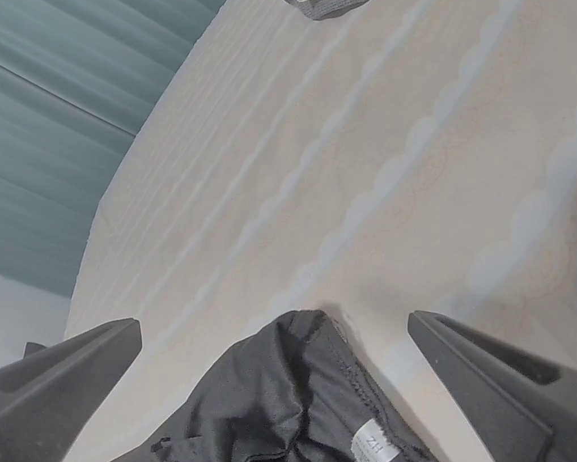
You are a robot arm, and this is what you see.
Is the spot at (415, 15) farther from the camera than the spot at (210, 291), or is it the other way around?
The spot at (210, 291).
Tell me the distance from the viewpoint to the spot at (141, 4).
999 mm.
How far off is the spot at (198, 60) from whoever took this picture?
782 mm.
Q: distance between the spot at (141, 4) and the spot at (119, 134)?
695 mm.
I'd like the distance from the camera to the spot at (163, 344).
308 mm.
